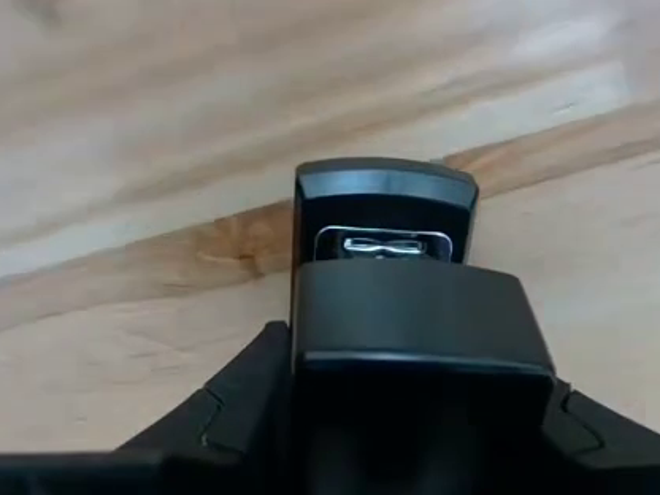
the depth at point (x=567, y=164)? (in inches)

Roughly 4.4 inches.

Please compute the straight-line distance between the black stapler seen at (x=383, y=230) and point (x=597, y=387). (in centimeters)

Roughly 8.1 centimeters.

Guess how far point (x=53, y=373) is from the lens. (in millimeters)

I'd say 127 millimeters.

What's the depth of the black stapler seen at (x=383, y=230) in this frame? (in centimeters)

The black stapler seen at (x=383, y=230) sits about 9.0 centimeters away.

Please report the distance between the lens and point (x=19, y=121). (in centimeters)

That's 10.6 centimeters.

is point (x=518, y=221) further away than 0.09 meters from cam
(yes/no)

yes

